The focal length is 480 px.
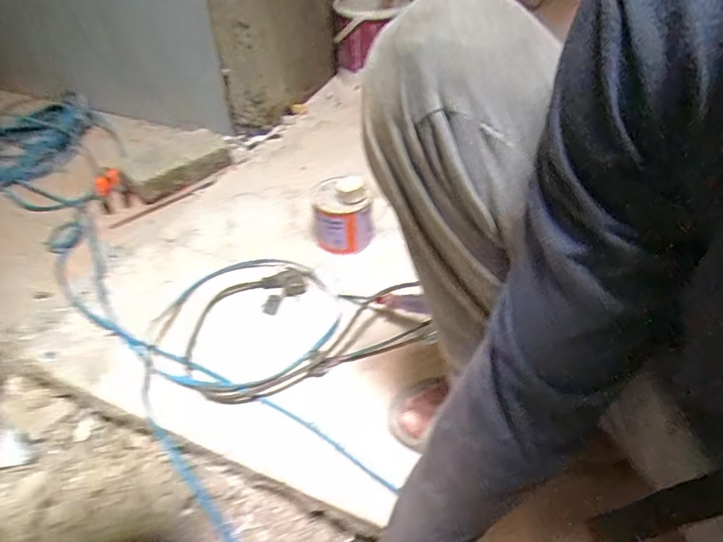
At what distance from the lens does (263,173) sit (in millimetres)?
1008

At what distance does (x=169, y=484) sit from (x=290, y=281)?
0.317 metres

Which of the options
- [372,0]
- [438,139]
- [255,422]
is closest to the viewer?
[438,139]

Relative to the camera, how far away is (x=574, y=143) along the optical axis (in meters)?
0.234

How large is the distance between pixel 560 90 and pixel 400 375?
46.4 centimetres

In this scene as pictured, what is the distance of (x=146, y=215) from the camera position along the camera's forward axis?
3.155 ft

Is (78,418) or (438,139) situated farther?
(78,418)

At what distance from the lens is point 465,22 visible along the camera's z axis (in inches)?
10.52

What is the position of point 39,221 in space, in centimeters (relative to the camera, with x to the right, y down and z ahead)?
(-64.0, -9.9, 95.0)

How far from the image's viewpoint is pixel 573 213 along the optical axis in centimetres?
25.2

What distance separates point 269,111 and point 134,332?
2.169 feet

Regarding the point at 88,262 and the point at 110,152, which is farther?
the point at 110,152

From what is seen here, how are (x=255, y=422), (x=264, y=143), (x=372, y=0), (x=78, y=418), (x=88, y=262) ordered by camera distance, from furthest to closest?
(x=372, y=0)
(x=264, y=143)
(x=88, y=262)
(x=78, y=418)
(x=255, y=422)

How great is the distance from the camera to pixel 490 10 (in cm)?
27.0

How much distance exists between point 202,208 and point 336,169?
0.953 feet

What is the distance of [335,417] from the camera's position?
1.966 ft

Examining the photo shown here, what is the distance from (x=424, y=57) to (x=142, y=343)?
58.0 cm

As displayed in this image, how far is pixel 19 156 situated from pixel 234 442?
3.461 feet

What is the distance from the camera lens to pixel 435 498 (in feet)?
1.227

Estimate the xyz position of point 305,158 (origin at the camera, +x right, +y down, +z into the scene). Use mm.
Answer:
(-124, -251, 1065)

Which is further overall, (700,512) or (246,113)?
(246,113)

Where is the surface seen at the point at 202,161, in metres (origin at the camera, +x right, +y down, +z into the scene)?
(-0.346, -0.237, 1.036)

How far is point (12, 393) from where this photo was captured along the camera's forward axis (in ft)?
2.226
